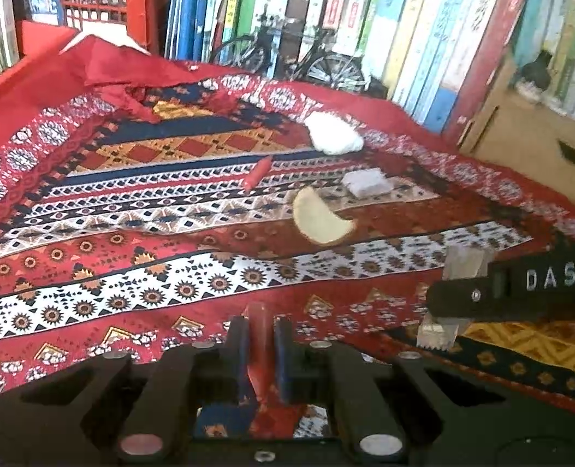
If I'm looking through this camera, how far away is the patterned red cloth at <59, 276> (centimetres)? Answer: roughly 25.5 centimetres
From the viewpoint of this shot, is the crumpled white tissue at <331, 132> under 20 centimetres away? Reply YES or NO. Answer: NO
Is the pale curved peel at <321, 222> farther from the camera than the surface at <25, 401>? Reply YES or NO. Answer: YES
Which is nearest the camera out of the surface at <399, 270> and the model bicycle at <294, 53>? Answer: the surface at <399, 270>
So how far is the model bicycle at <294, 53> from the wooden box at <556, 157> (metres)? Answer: roughly 0.313 metres
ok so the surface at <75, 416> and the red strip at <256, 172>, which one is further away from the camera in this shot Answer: the red strip at <256, 172>
